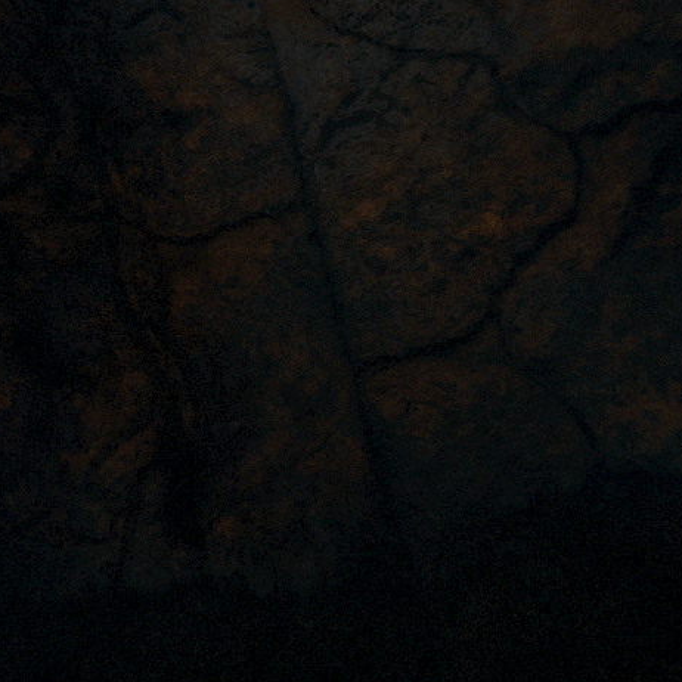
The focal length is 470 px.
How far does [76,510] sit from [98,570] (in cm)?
47

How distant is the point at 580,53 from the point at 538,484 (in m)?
3.01

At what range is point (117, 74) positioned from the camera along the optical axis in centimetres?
322

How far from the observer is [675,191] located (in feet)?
11.9

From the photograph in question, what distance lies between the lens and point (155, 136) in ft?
10.9

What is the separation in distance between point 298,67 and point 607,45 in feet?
7.20

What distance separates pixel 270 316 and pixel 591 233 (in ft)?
7.68

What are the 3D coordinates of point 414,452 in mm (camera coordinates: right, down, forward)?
(463, 722, 3087)

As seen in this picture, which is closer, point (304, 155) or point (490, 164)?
point (490, 164)

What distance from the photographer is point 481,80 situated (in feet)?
11.0

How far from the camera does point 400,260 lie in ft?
11.3

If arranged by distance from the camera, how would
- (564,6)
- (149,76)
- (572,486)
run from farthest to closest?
1. (564,6)
2. (149,76)
3. (572,486)

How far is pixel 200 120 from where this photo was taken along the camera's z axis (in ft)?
11.0

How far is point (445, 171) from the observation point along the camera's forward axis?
3.40 m

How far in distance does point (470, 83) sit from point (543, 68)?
0.60m

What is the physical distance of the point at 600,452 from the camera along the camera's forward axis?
127 inches

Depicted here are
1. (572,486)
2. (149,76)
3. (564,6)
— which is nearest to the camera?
(572,486)

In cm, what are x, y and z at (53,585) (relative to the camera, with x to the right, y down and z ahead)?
(-205, 174, 317)

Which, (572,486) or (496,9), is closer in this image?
(572,486)

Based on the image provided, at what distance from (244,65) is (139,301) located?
5.97 ft

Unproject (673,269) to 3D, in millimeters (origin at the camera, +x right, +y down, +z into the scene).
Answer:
(2350, -505, 3587)

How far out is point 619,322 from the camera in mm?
3554

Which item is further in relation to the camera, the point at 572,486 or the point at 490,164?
the point at 490,164
